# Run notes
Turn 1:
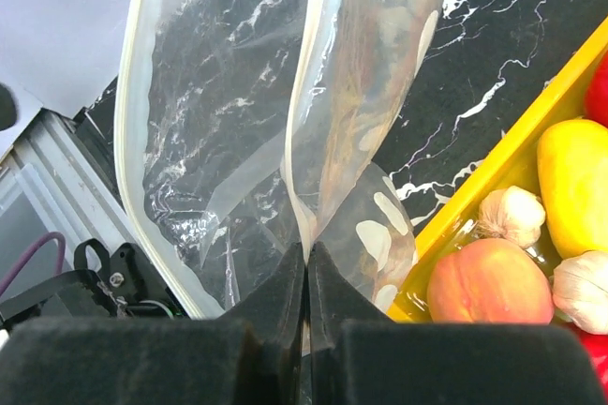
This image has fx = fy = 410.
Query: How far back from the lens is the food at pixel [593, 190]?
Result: ~0.263m
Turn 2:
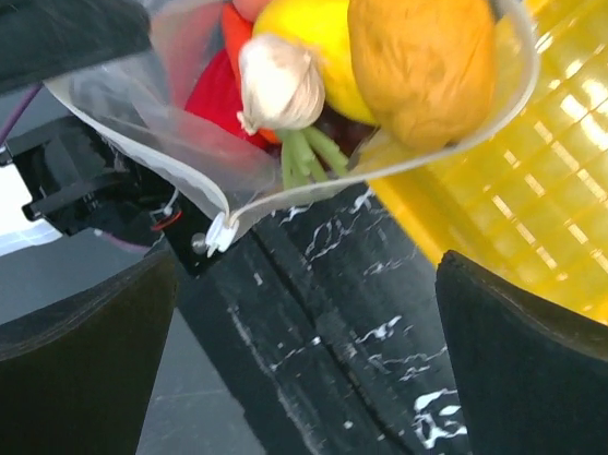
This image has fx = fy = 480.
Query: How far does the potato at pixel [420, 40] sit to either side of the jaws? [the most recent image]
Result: right: 0.052m
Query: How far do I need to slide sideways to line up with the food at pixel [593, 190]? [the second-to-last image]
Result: right: 0.193m
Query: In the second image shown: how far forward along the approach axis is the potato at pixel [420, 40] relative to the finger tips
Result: ~0.084m
